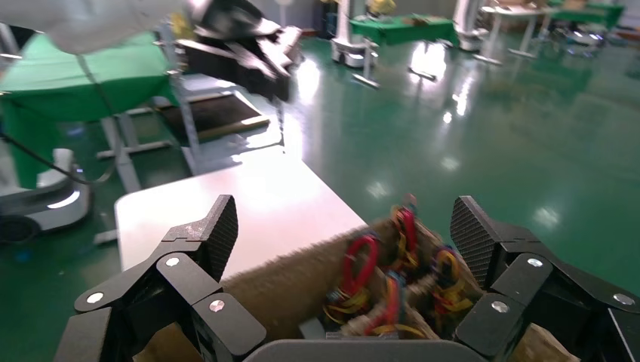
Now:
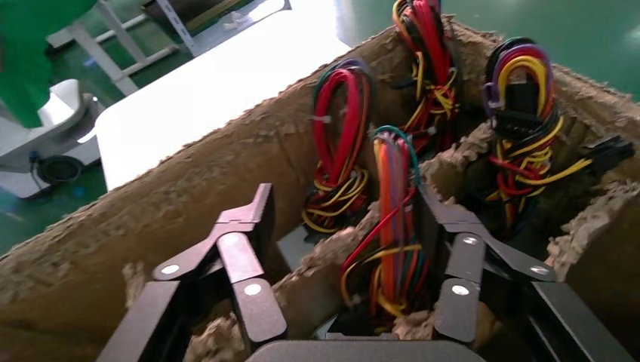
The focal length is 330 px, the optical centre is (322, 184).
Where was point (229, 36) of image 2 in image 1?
[231, 153]
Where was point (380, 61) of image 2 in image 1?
[382, 233]
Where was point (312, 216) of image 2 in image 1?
[329, 310]
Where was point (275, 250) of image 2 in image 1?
[296, 330]
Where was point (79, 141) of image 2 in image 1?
[49, 206]
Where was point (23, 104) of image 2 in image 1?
[29, 166]
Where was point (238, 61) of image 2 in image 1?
[251, 184]
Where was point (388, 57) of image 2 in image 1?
[385, 231]
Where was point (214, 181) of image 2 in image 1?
[287, 279]
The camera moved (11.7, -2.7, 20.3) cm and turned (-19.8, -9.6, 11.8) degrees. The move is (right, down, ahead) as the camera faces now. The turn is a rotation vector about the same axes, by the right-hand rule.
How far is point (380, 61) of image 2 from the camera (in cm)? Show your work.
Match in image 1: (382, 233)
Lens distortion: small
Without the rotation = (382, 233) rotated by (19.8, 9.6, -11.8) degrees = (440, 97)
Shift in x = 440 − 380 = 60 px
Pixels from centre = 440 − 322 = 118 px
Depth = (focal length × move right − pixels from centre × move ahead) ÷ shift = (330 × 11.7 − 118 × 20.3) ÷ 60 = (3861 − 2395.4) ÷ 60 = 1465.6 ÷ 60 = 24.4 cm
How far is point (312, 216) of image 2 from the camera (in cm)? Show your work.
Match in image 1: (329, 310)
Lens distortion: small
Without the rotation = (329, 310) rotated by (19.8, 9.6, -11.8) degrees = (396, 183)
Shift in x = 396 − 312 = 84 px
Pixels from centre = 396 − 322 = 74 px
Depth = (focal length × move right − pixels from centre × move ahead) ÷ shift = (330 × 11.7 − 74 × 20.3) ÷ 84 = (3861 − 1502.2) ÷ 84 = 2358.8 ÷ 84 = 28.1 cm
